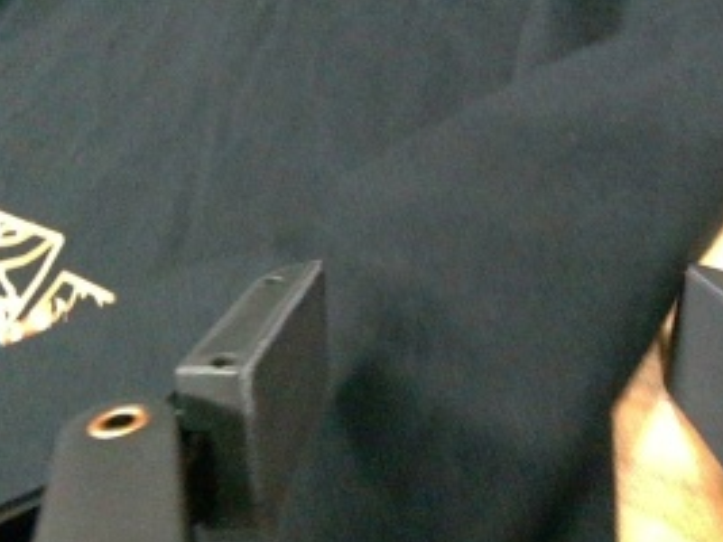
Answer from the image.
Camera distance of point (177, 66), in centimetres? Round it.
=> Maybe 21 cm.
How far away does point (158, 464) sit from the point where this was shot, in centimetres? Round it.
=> 6 cm, roughly.
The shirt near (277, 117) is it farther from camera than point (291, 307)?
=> Yes.
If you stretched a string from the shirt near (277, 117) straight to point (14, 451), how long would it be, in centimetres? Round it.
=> That's roughly 11 cm.
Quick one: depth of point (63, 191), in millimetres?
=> I'd say 197 mm.
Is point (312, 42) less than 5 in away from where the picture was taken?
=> No.
